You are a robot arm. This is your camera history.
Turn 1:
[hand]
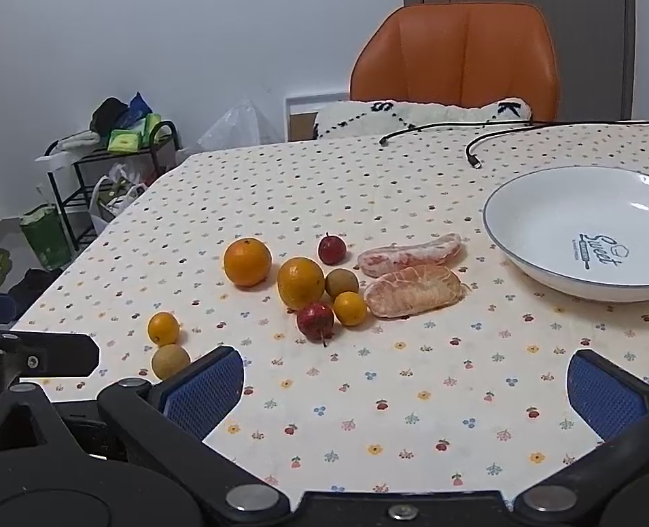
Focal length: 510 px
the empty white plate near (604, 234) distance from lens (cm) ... 39.9
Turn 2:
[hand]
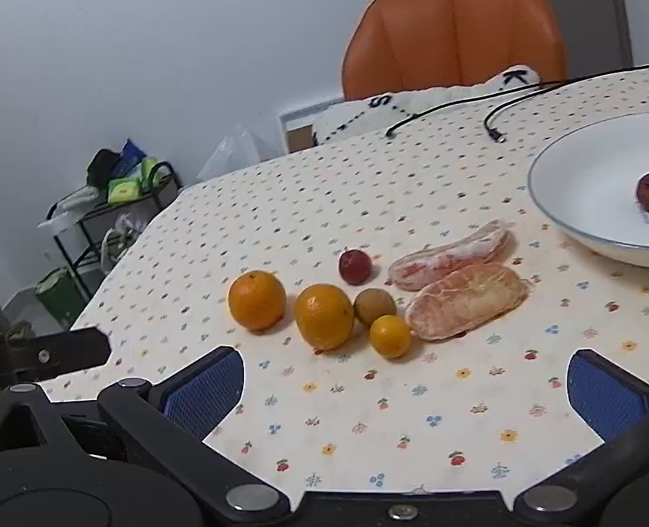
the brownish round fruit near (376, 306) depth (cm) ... 30.5
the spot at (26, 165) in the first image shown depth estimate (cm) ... 234.1
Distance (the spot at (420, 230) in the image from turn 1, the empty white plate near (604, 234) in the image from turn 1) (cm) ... 17.2
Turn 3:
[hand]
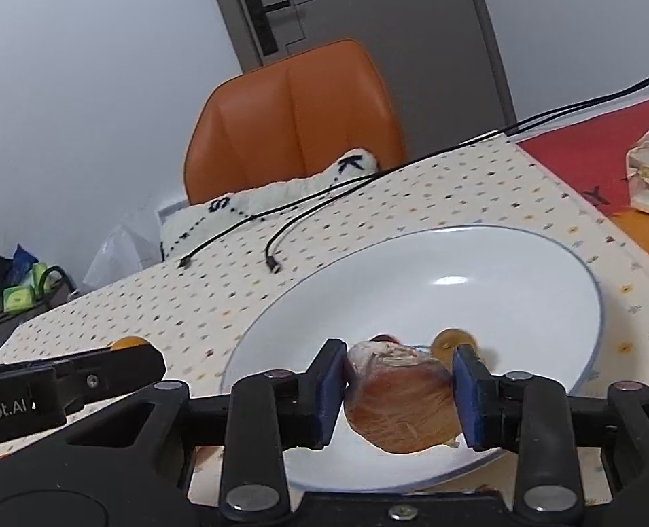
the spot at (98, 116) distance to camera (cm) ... 169.7
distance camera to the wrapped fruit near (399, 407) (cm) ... 12.0
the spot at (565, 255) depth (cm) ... 25.4
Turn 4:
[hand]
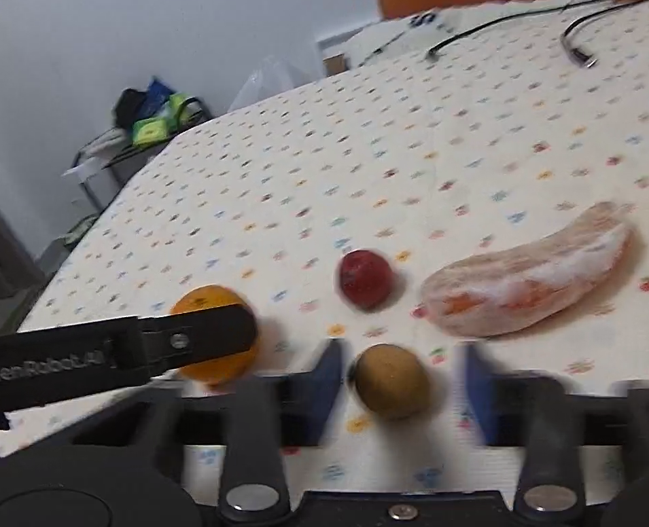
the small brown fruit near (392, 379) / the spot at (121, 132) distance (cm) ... 199.4
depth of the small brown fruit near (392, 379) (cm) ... 15.5
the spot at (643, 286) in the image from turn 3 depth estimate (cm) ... 25.1
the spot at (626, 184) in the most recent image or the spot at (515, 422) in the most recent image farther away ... spot at (626, 184) in the most recent image
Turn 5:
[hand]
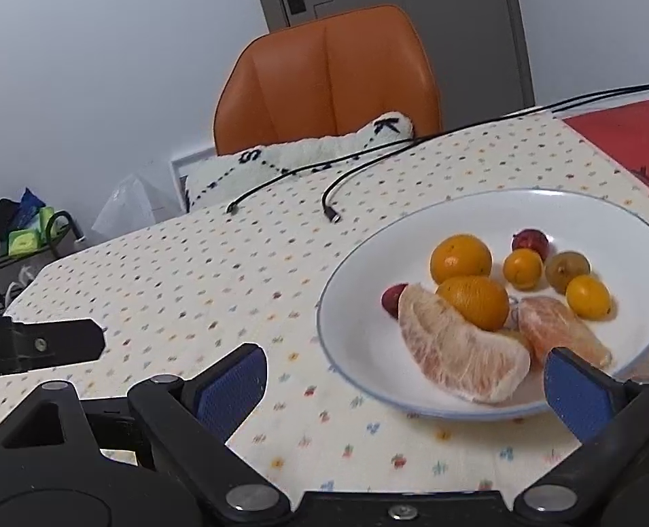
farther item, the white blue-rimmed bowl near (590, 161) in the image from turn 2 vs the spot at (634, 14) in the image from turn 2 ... spot at (634, 14) in the image from turn 2
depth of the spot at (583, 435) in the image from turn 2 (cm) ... 19.7
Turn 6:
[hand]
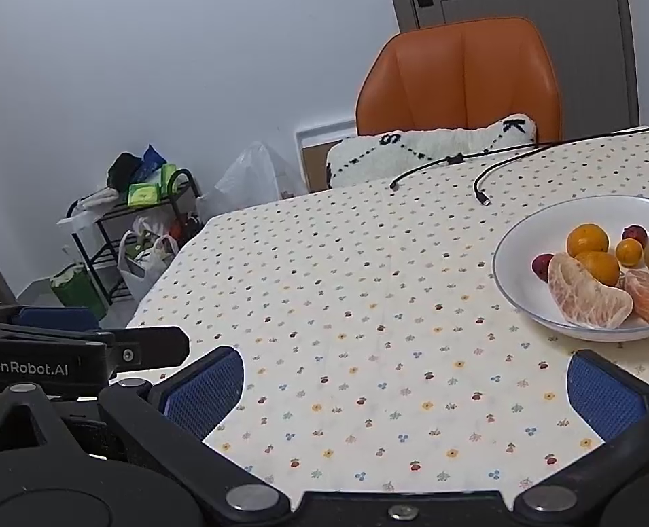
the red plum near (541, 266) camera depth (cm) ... 42.2
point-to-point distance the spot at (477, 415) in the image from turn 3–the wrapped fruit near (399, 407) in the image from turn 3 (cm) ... 2.8
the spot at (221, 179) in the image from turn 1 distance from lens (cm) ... 66.8
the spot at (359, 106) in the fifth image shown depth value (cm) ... 95.3
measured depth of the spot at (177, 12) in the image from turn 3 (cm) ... 156.5
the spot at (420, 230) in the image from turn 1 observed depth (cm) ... 47.1
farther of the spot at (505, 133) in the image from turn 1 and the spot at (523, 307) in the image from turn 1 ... spot at (505, 133) in the image from turn 1
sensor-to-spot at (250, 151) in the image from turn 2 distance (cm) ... 176.0
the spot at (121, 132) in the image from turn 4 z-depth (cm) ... 187.7
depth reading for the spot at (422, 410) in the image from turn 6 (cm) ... 36.0
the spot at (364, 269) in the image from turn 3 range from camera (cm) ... 34.5
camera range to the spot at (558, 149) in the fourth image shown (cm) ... 24.1
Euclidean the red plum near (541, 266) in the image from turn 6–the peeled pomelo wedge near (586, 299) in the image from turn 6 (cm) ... 7.6
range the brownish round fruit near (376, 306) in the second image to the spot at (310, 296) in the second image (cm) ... 4.0
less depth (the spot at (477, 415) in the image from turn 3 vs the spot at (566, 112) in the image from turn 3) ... spot at (477, 415) in the image from turn 3
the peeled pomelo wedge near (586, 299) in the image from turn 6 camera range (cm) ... 35.1
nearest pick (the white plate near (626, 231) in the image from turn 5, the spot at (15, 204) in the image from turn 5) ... white plate near (626, 231) in the image from turn 5
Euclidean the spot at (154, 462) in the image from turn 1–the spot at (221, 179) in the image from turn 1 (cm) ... 62.5
